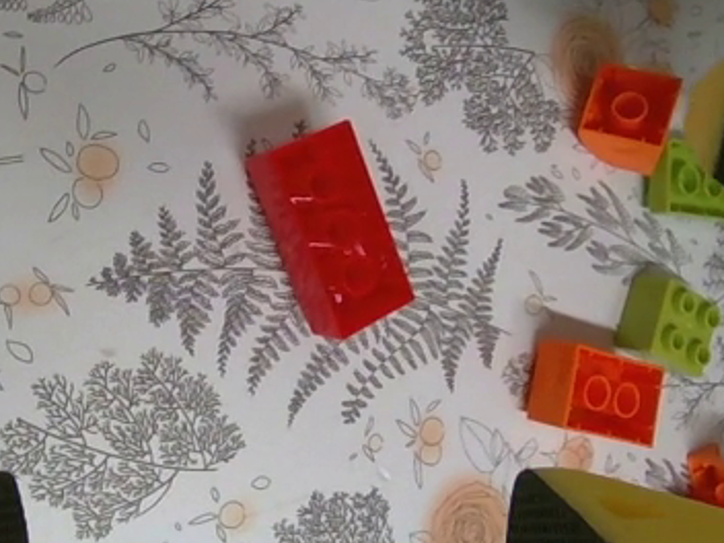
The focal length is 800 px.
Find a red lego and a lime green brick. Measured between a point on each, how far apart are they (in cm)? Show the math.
Red lego: pixel (315, 190), depth ≈ 25.2 cm
Lime green brick: pixel (667, 323), depth ≈ 32.0 cm
Difference across the image ≈ 15.6 cm
Depth difference = 32.0 - 25.2 = 6.8 cm
Straight-line distance = √(difference across the image² + depth difference²) = √(15.6² + 6.8²) = 17.0 cm
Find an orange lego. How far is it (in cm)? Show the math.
Pixel: (585, 387)
Edges: (587, 431), (605, 352)
Apparent size = √((605 - 587)² + (431 - 352)²) = 81 px
Real size ≈ 3.0 cm
Distance = focal length · real size / apparent size = 800 · 3.0 / 81 = 29.6 cm
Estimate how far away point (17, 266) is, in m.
0.236
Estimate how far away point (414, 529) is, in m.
0.289
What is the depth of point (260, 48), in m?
0.271
